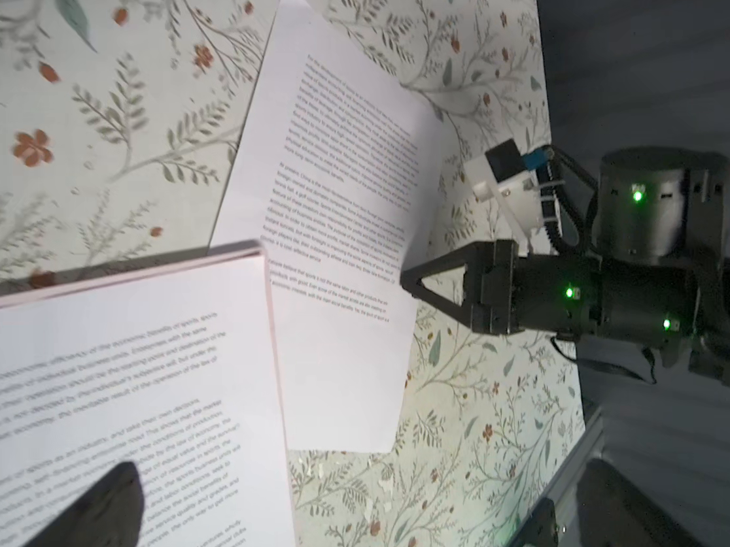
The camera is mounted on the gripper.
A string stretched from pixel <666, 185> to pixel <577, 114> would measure 44.9 cm.
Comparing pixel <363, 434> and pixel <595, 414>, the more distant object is pixel <595, 414>.
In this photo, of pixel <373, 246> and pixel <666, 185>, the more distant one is pixel <373, 246>.
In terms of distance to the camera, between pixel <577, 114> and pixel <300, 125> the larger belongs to pixel <577, 114>.
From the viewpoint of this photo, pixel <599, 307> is 31.4 cm away.
